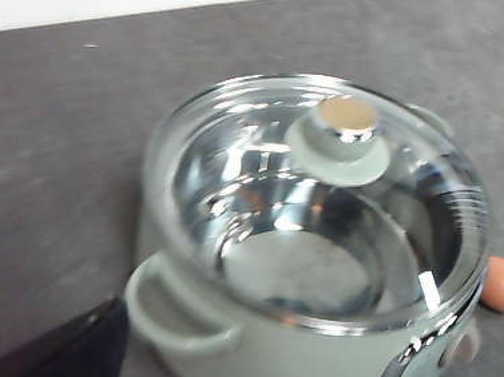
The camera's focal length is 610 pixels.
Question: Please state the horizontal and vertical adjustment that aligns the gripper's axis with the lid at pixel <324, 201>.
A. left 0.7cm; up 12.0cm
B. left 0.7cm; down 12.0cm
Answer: B

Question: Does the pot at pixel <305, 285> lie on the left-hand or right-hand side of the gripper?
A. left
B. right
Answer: A

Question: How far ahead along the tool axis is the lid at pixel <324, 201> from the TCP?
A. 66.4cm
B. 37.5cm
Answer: B

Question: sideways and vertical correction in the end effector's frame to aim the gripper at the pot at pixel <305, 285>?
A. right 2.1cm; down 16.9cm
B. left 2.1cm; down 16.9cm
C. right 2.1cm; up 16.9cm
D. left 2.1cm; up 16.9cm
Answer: B

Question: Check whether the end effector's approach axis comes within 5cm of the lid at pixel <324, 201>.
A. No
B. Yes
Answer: A

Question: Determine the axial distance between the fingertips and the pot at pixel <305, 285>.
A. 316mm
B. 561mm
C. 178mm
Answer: A

